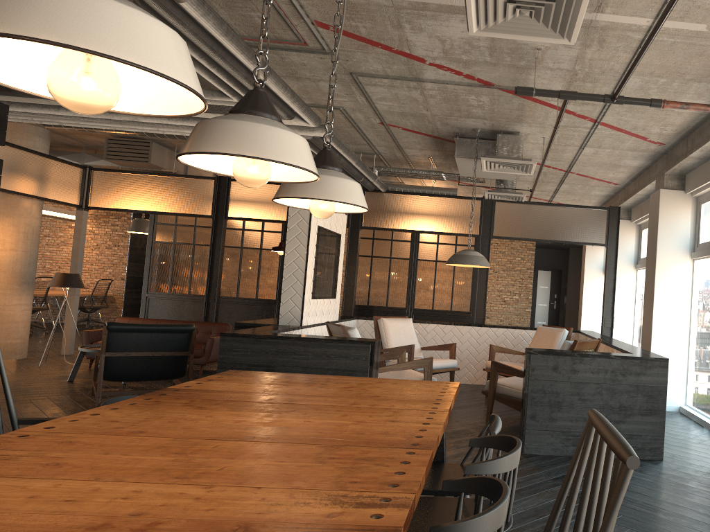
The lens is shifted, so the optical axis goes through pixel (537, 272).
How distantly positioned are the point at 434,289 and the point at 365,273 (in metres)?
1.18

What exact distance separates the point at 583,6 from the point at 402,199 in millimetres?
6323

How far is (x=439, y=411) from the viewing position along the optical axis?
2.22m

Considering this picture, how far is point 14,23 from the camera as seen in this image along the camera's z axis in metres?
0.79

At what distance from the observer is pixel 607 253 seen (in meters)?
8.95

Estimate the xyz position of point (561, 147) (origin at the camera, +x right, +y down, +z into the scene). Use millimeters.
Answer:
(279, -1518, 7020)

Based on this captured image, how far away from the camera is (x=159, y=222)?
9496 mm

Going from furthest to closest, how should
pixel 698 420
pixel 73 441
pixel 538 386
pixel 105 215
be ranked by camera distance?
pixel 105 215 > pixel 698 420 > pixel 538 386 > pixel 73 441

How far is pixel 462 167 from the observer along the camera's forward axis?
7.38 m

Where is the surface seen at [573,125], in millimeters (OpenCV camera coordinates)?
(374, -1555, 6103)

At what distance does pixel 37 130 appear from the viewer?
7.68m

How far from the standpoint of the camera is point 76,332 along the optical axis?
11159 millimetres

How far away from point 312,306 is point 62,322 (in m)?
10.8

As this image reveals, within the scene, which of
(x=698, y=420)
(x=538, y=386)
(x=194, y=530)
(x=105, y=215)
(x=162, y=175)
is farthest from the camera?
(x=105, y=215)

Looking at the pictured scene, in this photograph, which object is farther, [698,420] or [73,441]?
[698,420]

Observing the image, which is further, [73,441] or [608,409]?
[608,409]

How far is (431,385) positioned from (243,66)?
2.92 metres

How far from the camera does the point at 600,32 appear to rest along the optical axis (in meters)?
3.98

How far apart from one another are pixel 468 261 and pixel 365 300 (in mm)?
4154

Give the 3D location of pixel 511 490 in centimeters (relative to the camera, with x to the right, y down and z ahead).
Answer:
(-9, 76, 200)

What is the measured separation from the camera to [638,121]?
585 centimetres

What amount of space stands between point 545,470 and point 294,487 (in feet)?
10.3

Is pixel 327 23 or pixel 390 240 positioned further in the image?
pixel 390 240
